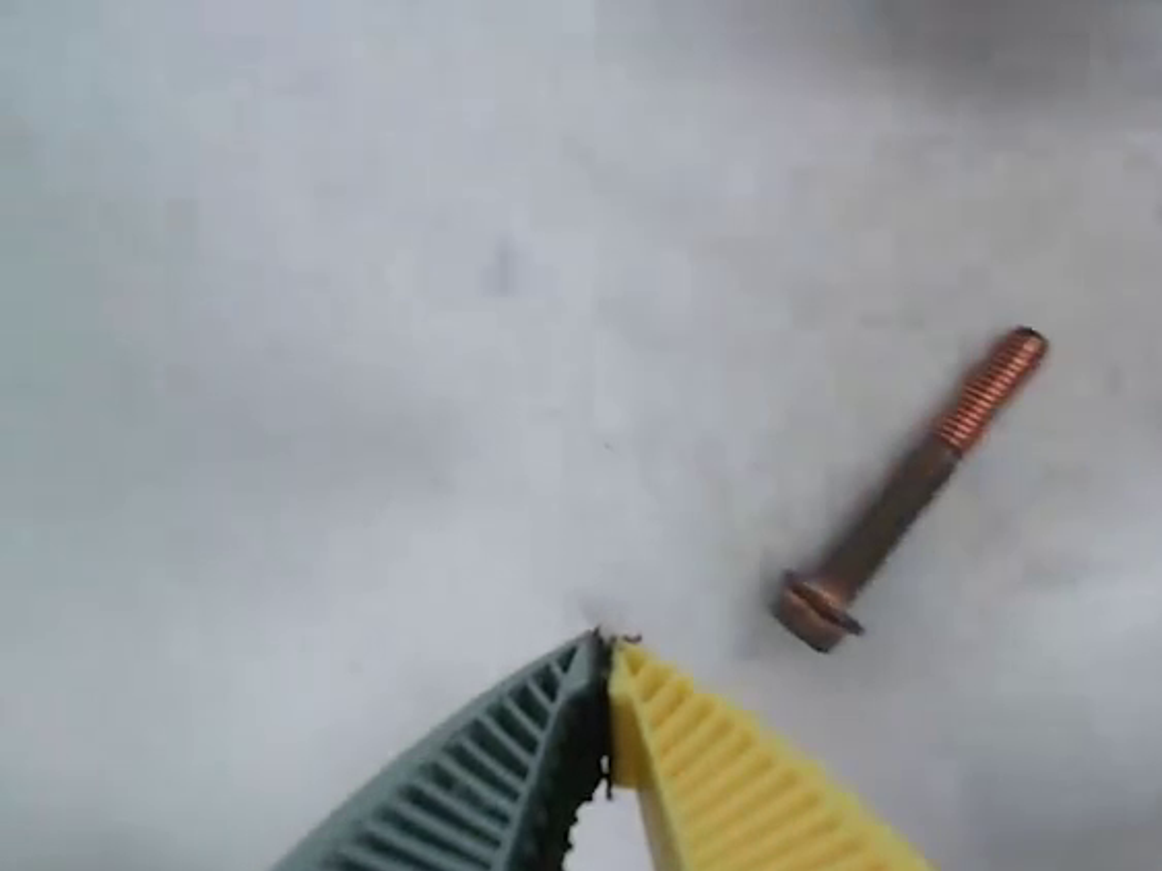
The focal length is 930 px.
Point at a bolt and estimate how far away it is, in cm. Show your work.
Location: (909, 490)
Edges: (794, 635), (1046, 353)
Apparent size = √((1046 − 794)² + (635 − 353)²) = 378 px
Actual size ≈ 7.7 cm
Depth = focal length × actual size ÷ apparent size = 930 × 7.7 ÷ 378 = 18.9 cm
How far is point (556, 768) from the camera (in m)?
0.104
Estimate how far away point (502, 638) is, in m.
0.196
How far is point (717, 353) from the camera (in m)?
0.191
